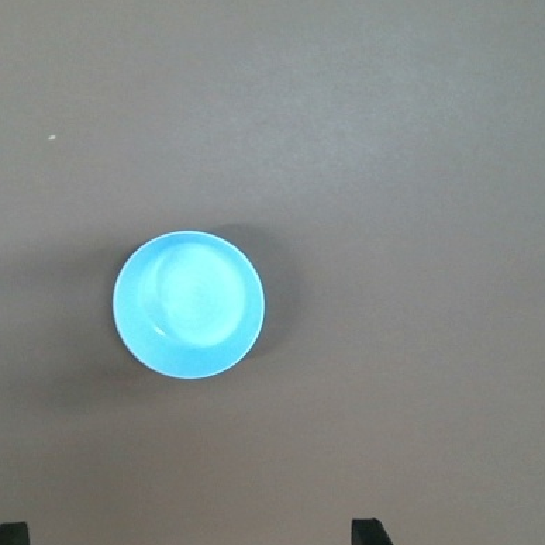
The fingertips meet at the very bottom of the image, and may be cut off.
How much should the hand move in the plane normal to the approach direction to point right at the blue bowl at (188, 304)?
Left: 21 mm / up: 46 mm
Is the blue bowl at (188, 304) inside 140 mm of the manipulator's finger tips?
No
